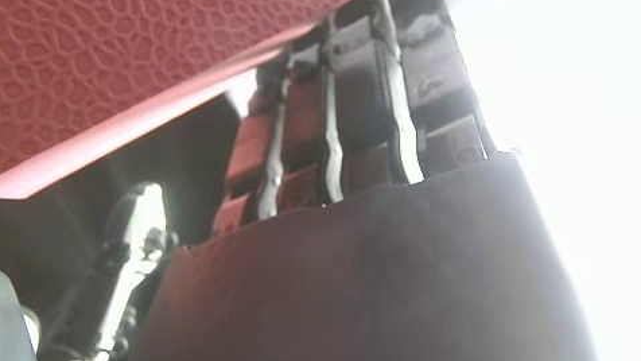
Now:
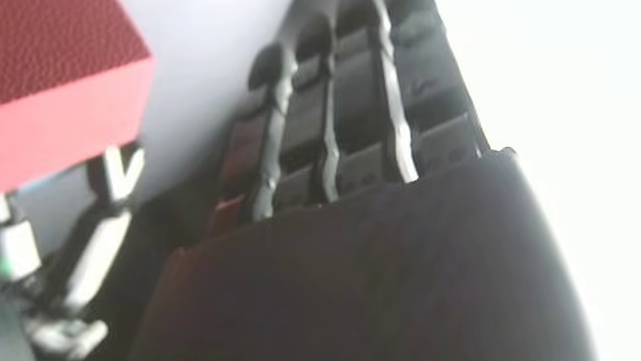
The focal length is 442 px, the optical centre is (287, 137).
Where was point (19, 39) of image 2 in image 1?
out of view
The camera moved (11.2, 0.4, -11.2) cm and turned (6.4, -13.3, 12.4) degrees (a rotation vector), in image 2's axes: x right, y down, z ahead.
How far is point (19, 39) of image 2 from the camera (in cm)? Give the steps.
Same point in image 1: out of view, so can't triangulate
Depth ~ 21.9 cm
